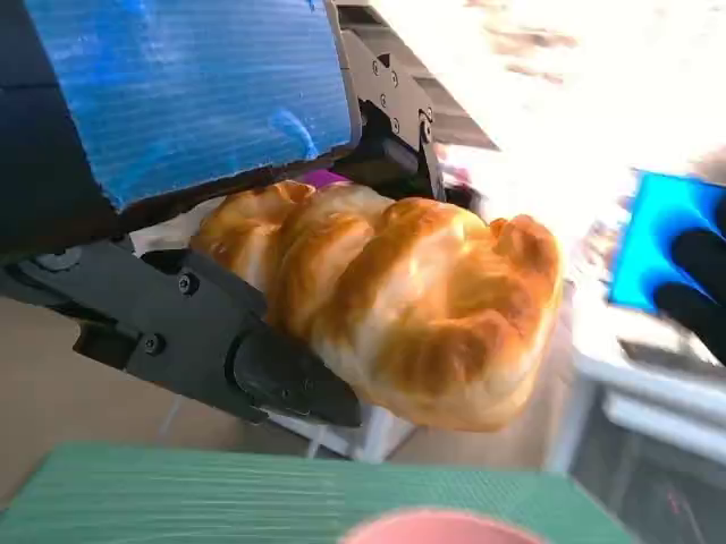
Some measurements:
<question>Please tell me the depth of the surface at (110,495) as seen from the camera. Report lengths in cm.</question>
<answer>The surface at (110,495) sits about 36.6 cm away.</answer>
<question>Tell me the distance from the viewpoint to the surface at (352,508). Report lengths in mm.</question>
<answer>Approximately 418 mm.</answer>
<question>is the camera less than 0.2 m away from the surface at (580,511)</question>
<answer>no</answer>
